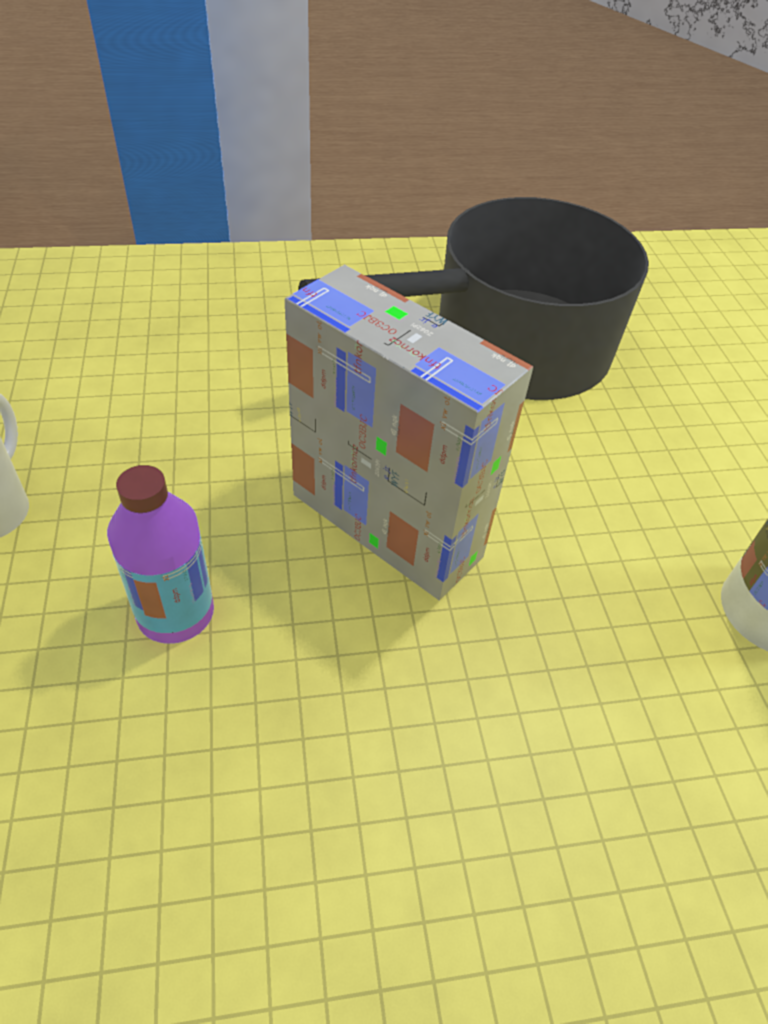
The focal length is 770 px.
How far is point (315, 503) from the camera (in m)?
0.660
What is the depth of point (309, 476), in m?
0.641
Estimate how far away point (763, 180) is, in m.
2.701
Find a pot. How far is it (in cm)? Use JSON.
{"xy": [542, 270], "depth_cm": 88.0}
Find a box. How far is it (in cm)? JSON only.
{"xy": [399, 424], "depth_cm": 51.9}
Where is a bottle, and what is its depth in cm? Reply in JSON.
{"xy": [160, 557], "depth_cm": 49.9}
